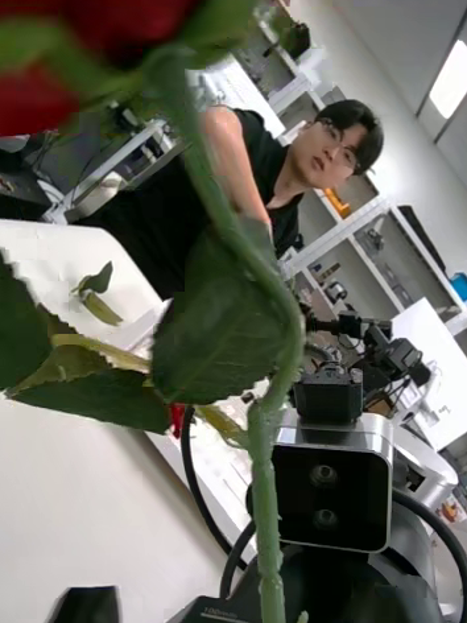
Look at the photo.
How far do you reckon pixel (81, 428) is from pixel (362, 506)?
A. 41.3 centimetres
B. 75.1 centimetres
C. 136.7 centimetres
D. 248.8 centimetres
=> A
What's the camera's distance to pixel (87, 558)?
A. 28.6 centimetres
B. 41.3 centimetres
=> B
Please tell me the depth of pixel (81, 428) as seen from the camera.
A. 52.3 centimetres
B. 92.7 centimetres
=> A
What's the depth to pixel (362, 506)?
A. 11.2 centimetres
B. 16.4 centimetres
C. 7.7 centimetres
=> B
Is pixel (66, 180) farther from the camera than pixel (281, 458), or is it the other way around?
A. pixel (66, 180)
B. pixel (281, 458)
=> A
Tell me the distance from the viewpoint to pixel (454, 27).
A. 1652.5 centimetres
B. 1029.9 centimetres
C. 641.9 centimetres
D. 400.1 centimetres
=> D
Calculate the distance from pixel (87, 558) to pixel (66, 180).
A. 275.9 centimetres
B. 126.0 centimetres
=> A
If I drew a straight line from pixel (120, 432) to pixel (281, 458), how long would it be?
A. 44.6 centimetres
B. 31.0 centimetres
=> A
